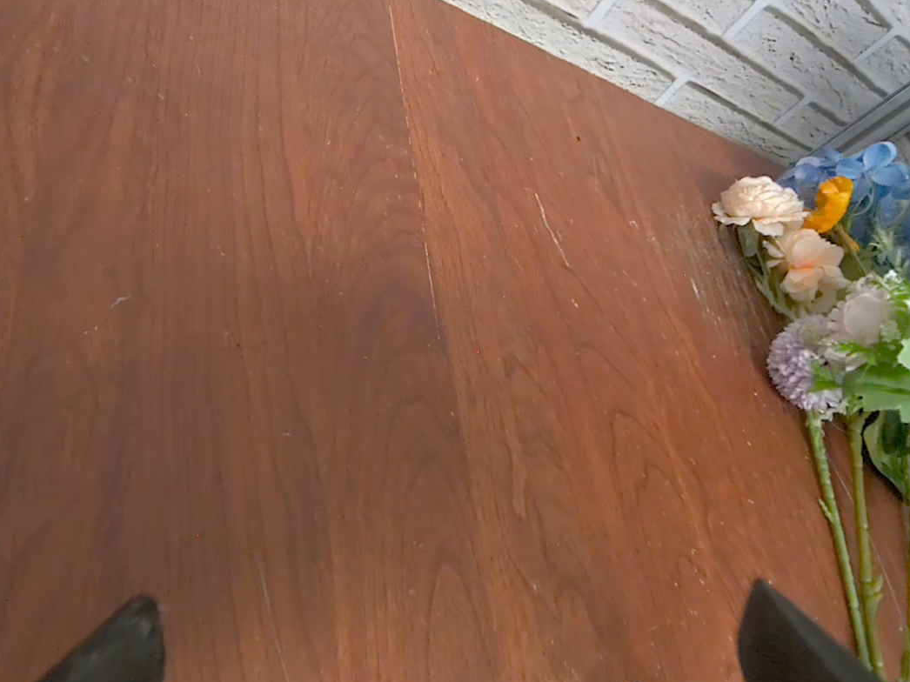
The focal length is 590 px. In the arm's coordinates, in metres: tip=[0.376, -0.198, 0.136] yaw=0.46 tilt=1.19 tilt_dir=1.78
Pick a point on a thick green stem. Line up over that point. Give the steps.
Thick green stem: pixel (814, 424)
Going straight down, the gripper lands at: (243, 678)
Gap right in the picture: about 0.380 m
Gap up in the picture: about 0.164 m
Picture right, in the arm's axes = (cos(yaw), sin(yaw)) = (cos(0.46), sin(0.46)) = (0.896, 0.444)
Picture up, in the arm's axes = (-sin(yaw), cos(yaw)) = (-0.444, 0.896)
Move = gap right * picture right + gap up * picture up = 0.380 * (0.896, 0.444) + 0.164 * (-0.444, 0.896) = (0.268, 0.316) m
New position = tip + move = (0.376, -0.198) + (0.268, 0.316) = (0.644, 0.118) m
Length of the move = sqrt(0.268^2 + 0.316^2) = 0.414 m
Lined up to begin with (within 0.02 m)? 0.414 >= 0.02, so no
